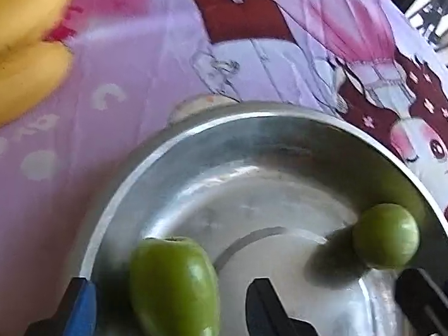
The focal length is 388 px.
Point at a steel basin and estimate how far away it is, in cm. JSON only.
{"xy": [119, 185], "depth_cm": 16.6}
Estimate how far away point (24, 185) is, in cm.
18.8
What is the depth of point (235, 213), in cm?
20.8
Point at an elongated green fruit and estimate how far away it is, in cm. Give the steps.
Location: (176, 298)
Opposite edges: (130, 302), (219, 300)
Span in pixels = sqrt((219 - 130)**2 + (302 - 300)**2) = 89 px
True span ~ 3.6 cm
Depth = focal length * true span / span in pixels = 388 * 3.6 / 89 = 15.7 cm
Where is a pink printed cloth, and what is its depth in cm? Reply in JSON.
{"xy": [157, 52], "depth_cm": 24.7}
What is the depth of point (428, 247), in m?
0.204
